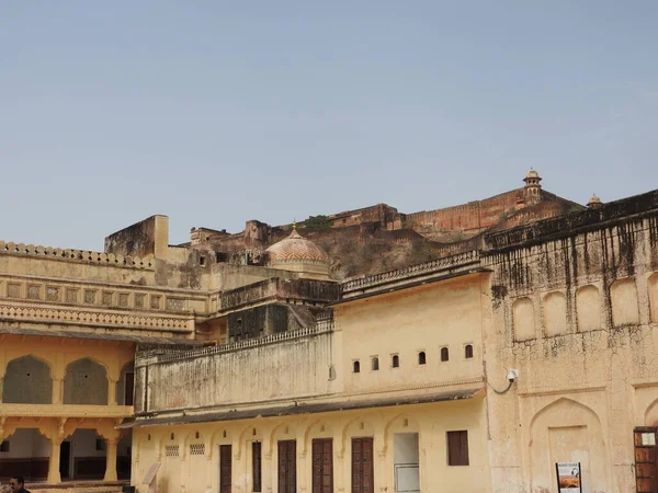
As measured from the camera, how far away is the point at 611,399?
14.3 metres

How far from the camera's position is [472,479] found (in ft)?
53.5

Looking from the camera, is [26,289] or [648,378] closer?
[648,378]

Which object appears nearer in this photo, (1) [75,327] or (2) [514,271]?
(2) [514,271]

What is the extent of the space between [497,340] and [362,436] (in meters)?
4.23

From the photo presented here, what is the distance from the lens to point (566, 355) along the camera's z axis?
49.5ft

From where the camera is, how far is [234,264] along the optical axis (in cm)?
3002

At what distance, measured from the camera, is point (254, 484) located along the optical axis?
21.9 meters

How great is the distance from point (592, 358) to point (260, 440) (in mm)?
9587

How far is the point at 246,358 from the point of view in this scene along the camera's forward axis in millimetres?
22672

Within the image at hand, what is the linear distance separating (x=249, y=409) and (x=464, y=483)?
7.08m

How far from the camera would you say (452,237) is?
55094 millimetres

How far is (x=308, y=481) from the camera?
66.0ft

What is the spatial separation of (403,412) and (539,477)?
11.4 ft

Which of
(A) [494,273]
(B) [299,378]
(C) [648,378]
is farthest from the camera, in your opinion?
(B) [299,378]

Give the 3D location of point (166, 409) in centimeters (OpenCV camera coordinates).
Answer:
(-432, 432, 2533)

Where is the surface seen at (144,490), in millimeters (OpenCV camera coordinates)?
(-4925, 6503, 25422)

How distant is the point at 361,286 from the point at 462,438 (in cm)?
398

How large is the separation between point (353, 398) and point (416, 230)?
128ft

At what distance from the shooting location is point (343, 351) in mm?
19672

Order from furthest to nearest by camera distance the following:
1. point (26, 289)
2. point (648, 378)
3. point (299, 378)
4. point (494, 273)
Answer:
point (26, 289)
point (299, 378)
point (494, 273)
point (648, 378)

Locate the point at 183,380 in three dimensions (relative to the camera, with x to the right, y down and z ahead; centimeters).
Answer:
(-379, 351, 2491)

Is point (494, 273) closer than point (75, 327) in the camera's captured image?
Yes
